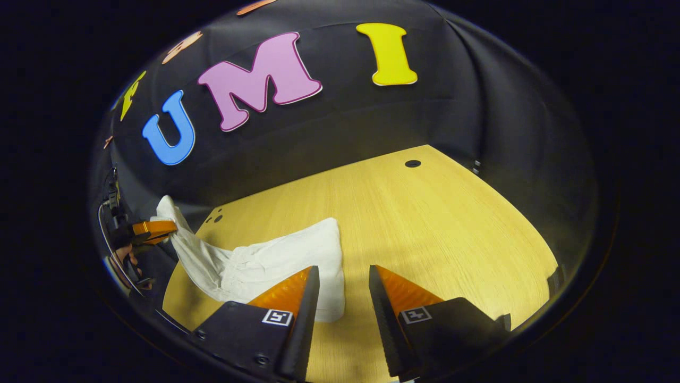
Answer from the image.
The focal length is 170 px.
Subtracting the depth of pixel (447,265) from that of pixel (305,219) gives 26.2 cm.
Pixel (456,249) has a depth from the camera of 25.7 cm.
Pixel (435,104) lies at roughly 49.3 cm from the camera.
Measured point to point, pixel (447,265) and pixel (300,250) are 31.1 cm apart.
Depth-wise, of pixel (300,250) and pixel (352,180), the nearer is pixel (300,250).
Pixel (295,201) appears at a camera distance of 60.7 cm.
